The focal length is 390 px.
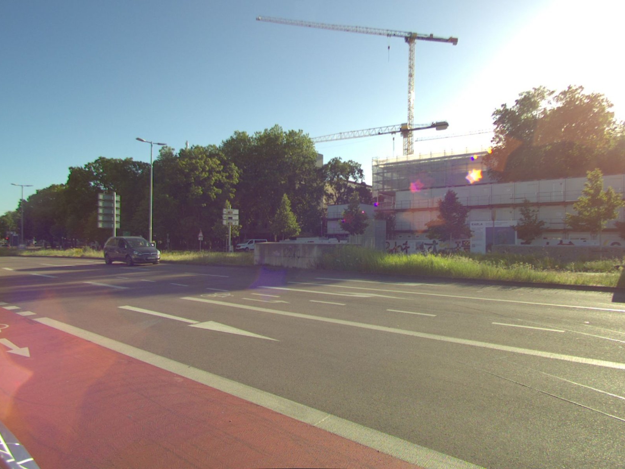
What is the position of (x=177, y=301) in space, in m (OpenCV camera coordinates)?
(-3.37, 1.61, 9.61)

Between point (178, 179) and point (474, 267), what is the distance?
179 ft

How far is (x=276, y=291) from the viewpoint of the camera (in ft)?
36.0

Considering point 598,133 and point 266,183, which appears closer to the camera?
point 598,133

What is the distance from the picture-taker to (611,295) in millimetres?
9337

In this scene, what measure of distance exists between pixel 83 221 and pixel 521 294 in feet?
283

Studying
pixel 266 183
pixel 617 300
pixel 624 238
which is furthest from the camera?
pixel 266 183

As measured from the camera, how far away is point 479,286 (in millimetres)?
11199

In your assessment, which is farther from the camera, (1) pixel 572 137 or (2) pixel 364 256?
(1) pixel 572 137

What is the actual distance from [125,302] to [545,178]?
46.6m

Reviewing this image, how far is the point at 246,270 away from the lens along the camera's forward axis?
1822cm

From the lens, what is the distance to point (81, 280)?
48.3 feet

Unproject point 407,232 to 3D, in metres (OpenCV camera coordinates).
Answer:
(12.94, -0.21, 53.51)

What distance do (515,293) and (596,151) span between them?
53.5m

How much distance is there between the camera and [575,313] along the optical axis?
7142mm

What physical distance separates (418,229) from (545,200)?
14.9 metres

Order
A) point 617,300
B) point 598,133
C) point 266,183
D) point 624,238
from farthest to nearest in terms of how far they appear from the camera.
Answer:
point 266,183 > point 598,133 > point 624,238 > point 617,300

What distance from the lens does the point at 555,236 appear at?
4310 cm

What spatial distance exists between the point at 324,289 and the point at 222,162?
6149 cm

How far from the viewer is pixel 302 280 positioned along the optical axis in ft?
45.5

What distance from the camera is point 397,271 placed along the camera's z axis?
14001 millimetres

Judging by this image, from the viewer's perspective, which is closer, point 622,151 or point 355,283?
point 355,283

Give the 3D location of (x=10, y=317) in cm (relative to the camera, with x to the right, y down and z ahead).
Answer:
(-597, 161, 756)
